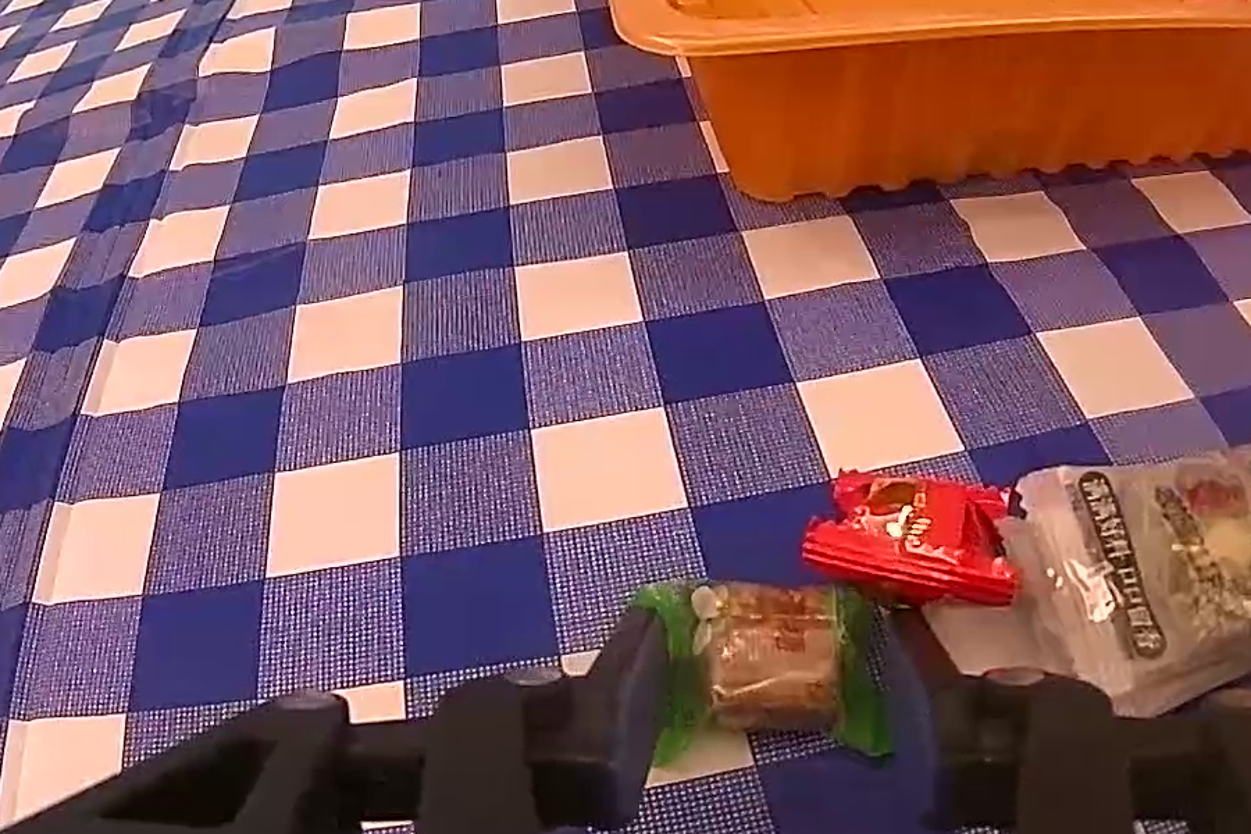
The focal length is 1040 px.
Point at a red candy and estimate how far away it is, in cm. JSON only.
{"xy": [902, 538], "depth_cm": 16.3}
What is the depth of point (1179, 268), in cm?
24.9
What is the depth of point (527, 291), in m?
0.243
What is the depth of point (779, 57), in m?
0.218
